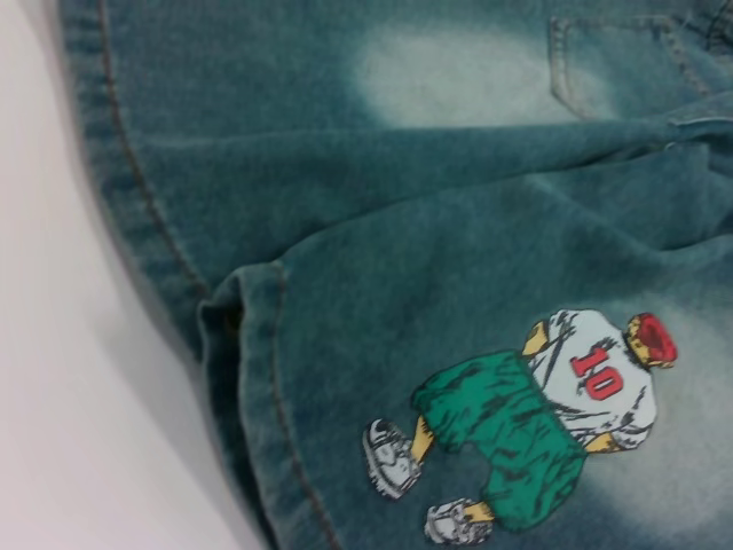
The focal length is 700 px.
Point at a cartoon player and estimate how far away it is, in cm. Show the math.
Pixel: (540, 425)
Edge pixels: (480, 357), (576, 479)
Span in pixels = sqrt((576 - 480)^2 + (479 - 357)^2) = 155 px
Physical span: about 5.5 cm
Depth = focal length * physical span / span in pixels = 700 * 5.5 / 155 = 24.8 cm
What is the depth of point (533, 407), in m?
0.259
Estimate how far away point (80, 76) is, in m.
0.253
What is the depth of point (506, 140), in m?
0.298
